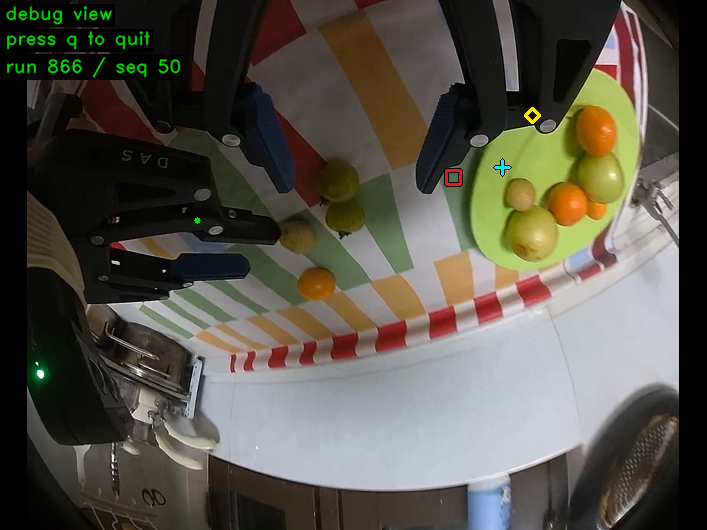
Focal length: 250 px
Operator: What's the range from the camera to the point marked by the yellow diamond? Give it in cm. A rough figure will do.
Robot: around 6 cm
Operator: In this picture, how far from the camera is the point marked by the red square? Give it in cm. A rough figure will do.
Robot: around 17 cm
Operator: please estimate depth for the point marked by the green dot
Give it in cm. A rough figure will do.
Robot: around 9 cm
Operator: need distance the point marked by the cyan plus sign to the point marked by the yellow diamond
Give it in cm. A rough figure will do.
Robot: around 10 cm
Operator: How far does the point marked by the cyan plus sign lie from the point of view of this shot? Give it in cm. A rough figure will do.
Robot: around 15 cm
